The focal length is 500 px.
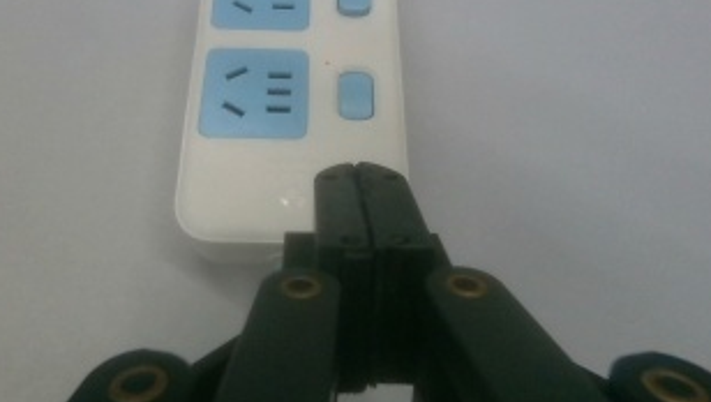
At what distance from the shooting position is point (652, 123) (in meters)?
0.208

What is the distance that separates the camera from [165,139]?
0.595 ft

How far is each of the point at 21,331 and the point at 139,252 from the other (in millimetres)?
43

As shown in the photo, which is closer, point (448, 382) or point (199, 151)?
point (448, 382)

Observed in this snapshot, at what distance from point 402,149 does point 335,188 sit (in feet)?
0.181

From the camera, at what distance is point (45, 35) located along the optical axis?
190mm

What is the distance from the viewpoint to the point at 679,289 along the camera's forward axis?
18.4 centimetres

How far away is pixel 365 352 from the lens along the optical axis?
0.084 metres

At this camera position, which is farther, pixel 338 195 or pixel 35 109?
pixel 35 109

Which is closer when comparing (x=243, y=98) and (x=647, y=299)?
(x=243, y=98)

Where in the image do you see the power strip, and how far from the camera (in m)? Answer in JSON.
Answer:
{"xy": [289, 68], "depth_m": 0.164}

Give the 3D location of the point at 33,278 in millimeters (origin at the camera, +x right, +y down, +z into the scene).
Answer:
(-107, 26, 159)

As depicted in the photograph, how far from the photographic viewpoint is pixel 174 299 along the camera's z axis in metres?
0.162

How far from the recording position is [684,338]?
0.585ft

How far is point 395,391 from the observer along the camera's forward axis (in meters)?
0.162

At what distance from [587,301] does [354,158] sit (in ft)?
0.310

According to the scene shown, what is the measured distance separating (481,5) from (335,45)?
8.5 cm

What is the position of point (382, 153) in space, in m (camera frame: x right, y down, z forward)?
(0.008, -0.015, 0.157)
